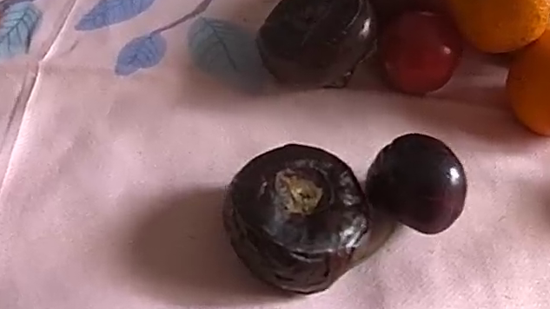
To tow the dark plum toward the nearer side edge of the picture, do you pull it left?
No
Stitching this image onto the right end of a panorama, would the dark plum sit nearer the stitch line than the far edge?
No
